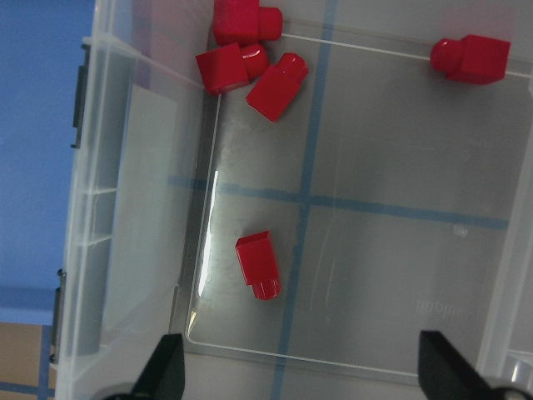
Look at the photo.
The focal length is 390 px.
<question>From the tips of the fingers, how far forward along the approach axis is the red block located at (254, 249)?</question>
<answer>Roughly 17.7 centimetres.</answer>
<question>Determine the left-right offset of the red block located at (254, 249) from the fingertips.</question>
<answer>My estimate is 2.6 centimetres left.</answer>
